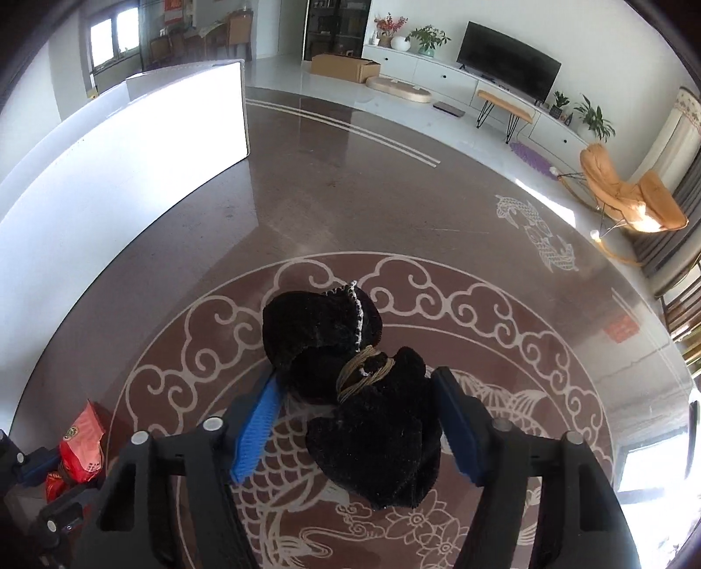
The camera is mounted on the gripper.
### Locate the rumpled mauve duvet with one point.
not in view

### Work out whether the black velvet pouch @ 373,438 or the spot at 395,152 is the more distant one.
the spot at 395,152

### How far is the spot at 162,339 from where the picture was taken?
13.0 cm

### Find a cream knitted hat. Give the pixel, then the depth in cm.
cream knitted hat not visible

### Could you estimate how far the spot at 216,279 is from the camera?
15.5 cm

